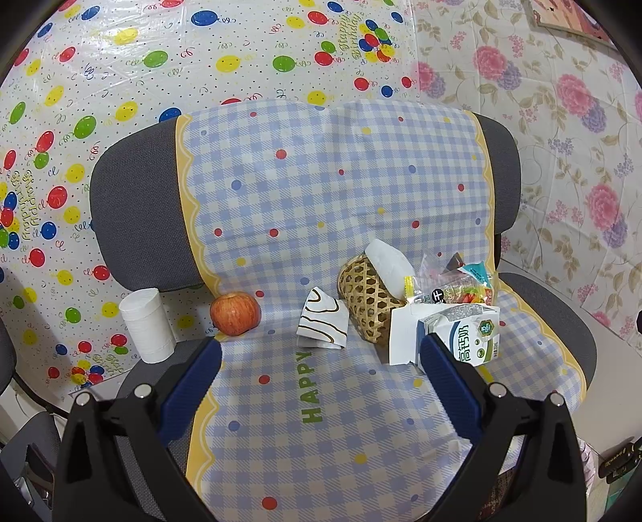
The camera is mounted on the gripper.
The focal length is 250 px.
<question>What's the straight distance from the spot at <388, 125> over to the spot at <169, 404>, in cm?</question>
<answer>It's about 44.5 centimeters.</answer>
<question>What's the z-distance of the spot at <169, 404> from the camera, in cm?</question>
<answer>Roughly 6.0 centimeters.</answer>
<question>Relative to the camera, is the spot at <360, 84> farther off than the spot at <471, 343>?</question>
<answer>Yes.</answer>
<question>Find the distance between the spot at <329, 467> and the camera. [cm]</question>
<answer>Estimated at 19.2 centimeters.</answer>
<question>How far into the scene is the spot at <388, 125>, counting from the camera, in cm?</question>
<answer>The camera is 35.6 centimeters from the spot at <388, 125>.</answer>
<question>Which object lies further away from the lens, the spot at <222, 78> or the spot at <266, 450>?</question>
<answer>The spot at <222, 78> is farther.</answer>
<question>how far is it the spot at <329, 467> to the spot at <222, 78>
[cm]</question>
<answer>Close to 62.8 centimeters.</answer>
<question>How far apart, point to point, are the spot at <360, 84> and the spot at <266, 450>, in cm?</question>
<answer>Roughly 75.7 centimeters in a straight line.</answer>
